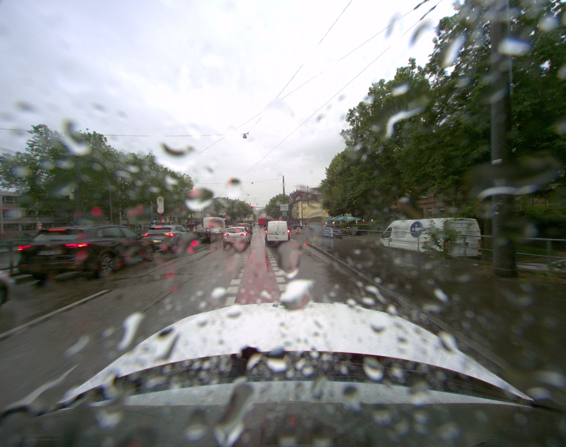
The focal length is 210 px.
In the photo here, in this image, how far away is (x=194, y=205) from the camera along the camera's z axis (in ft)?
248

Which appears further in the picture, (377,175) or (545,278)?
(377,175)

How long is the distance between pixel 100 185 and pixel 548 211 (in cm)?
5985

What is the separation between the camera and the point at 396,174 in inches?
862

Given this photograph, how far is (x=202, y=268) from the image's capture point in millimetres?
7408

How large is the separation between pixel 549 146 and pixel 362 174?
13.3 m

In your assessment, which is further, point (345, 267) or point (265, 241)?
point (265, 241)

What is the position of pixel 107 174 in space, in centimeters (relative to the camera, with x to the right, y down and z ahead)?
(-3427, -899, 4034)

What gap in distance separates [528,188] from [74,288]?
24.0m

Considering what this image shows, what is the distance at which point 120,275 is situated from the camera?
6734 millimetres

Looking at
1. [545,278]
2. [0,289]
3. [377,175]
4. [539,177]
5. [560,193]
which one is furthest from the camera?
[377,175]

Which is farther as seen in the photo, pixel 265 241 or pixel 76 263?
pixel 265 241

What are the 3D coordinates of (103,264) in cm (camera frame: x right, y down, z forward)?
(-569, 130, 657)

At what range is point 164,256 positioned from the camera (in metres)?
11.8

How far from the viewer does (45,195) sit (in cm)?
3756

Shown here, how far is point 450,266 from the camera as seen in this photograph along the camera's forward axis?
656 centimetres

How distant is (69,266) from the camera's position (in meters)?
5.93

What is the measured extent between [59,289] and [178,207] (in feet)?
230

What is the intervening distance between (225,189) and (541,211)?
45603 millimetres

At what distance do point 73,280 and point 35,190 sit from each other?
154ft

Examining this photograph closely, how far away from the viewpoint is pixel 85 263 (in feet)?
19.9

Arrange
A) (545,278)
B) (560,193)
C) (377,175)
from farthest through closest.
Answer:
(377,175)
(560,193)
(545,278)

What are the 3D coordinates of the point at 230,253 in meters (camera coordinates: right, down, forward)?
(-3.14, 1.69, 11.78)
